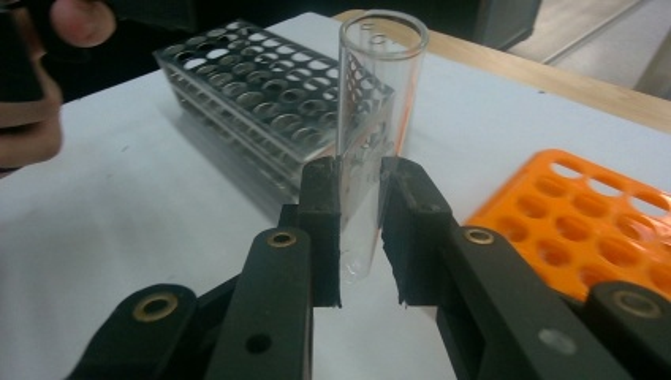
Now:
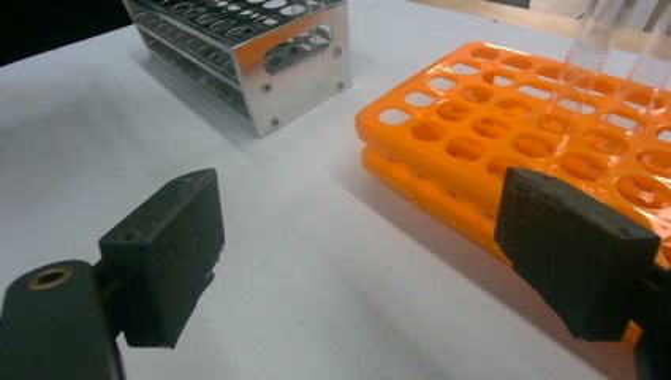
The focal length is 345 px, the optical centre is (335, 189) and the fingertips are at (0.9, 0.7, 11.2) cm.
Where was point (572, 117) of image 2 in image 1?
out of view
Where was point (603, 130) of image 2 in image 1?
out of view
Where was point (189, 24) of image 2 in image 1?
[246, 115]
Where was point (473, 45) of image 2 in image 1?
[553, 153]
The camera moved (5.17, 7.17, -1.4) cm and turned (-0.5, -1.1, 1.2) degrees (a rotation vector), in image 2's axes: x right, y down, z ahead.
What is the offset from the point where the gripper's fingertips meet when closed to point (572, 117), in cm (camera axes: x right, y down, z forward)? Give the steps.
Same point in image 1: out of view, so can't triangulate
Estimated depth ≈ 17.2 cm
Right of the camera = (x - centre x) * depth / focal length = (572 - 335) * 17.2 / 345 = 11.8 cm
Down from the camera = (y - centre y) * depth / focal length = (117 - 189) * 17.2 / 345 = -3.6 cm
Offset = (right, down, depth) - fingertips = (11.8, -3.6, 17.2) - (0.9, 0.7, 11.2) = (10.9, -4.3, 6.0) cm
Would the fingertips close on that exact spot? no
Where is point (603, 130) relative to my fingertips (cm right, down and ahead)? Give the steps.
Same point in image 1: out of view, so can't triangulate
Estimated depth ≈ 16.4 cm
Right of the camera ≈ 12.9 cm
Down from the camera ≈ -2.8 cm
Offset = (right, down, depth) - fingertips = (12.9, -2.8, 16.4) - (0.9, 0.7, 11.2) = (12.0, -3.5, 5.2) cm
Would the fingertips close on that exact spot? no
